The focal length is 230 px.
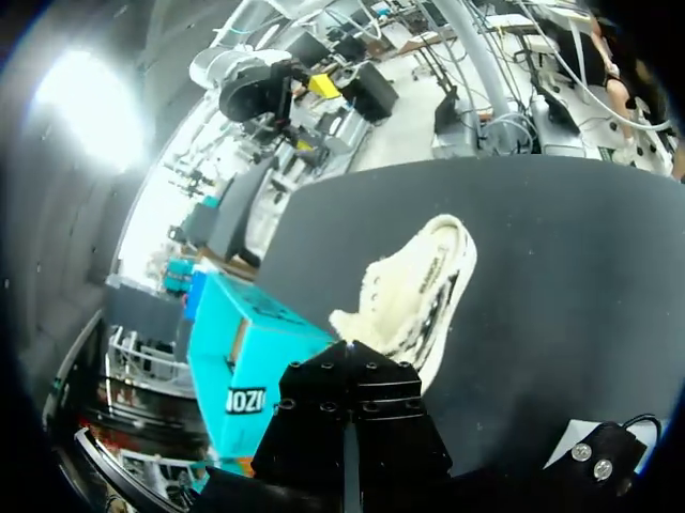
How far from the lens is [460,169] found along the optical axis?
32.6 centimetres

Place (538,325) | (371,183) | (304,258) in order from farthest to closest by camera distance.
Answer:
1. (304,258)
2. (371,183)
3. (538,325)

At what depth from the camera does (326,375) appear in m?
0.079

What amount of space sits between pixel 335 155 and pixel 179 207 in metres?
3.661

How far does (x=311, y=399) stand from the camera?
7.1 centimetres

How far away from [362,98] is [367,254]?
82.69 inches

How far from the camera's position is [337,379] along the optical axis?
7.6cm

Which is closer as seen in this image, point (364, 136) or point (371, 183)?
point (371, 183)

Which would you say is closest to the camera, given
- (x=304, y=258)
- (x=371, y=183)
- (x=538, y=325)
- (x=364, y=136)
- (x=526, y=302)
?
(x=538, y=325)

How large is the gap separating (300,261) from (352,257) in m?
0.170

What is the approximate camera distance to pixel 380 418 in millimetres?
63

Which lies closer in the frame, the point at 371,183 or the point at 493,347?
the point at 493,347

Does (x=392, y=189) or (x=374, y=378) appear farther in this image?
(x=392, y=189)

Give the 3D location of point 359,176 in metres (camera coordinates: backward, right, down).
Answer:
(-0.510, 0.025, -0.204)

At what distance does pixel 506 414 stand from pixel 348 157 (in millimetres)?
2091

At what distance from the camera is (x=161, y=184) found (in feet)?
10.506

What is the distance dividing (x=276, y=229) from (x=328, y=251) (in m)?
0.314

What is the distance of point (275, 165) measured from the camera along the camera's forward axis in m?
1.264

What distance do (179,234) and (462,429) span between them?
193.27 inches

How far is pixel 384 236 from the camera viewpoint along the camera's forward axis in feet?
1.276

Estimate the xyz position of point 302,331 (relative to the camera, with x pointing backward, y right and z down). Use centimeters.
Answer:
(-34.5, -7.4, 11.0)

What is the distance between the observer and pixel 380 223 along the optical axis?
40.6cm

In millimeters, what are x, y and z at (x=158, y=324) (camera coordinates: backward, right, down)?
(-1113, -1314, 428)
